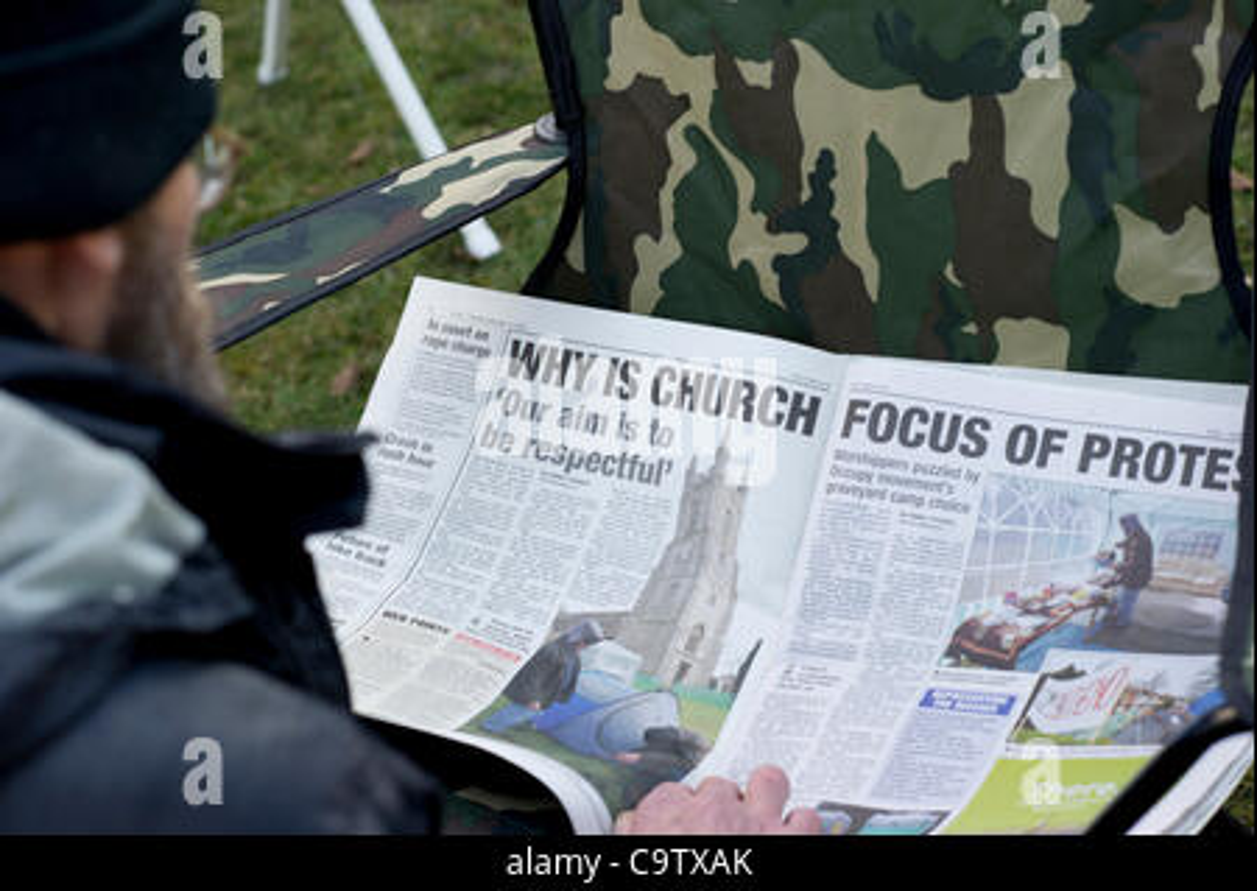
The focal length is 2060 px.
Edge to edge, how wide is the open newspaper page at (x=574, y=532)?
Approximately 31 cm
